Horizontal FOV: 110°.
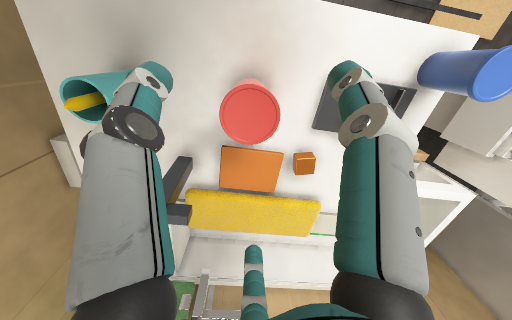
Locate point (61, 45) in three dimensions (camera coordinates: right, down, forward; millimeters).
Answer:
(-366, -216, 340)

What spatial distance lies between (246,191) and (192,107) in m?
0.270

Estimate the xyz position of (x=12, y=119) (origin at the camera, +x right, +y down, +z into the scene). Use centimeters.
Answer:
(-78.2, -13.0, 57.9)

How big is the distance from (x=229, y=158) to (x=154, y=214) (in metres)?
0.416

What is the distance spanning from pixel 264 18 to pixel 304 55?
0.100 m

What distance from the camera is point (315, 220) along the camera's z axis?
0.556 metres

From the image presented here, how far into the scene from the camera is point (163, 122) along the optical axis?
0.419 m

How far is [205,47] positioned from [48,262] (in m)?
1.083

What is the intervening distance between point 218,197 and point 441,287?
93.19 inches

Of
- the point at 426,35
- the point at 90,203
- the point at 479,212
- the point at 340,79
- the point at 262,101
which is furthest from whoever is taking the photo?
the point at 479,212

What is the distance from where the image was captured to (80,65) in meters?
0.357

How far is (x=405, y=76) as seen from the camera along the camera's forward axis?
386 mm

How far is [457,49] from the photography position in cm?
36.3

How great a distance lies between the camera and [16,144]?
59.7 centimetres

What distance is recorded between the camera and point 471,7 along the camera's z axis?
0.995 m

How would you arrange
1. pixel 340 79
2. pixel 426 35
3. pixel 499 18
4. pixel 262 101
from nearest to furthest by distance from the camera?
1. pixel 340 79
2. pixel 262 101
3. pixel 426 35
4. pixel 499 18

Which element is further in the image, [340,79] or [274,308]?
[274,308]

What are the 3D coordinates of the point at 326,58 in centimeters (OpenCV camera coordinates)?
(14.2, -20.5, 36.4)

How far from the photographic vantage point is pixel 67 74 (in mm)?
364

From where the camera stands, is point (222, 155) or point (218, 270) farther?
point (218, 270)

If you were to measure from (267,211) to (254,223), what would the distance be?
6.2 cm

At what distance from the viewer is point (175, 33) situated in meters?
0.336

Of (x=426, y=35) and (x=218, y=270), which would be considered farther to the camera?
(x=218, y=270)
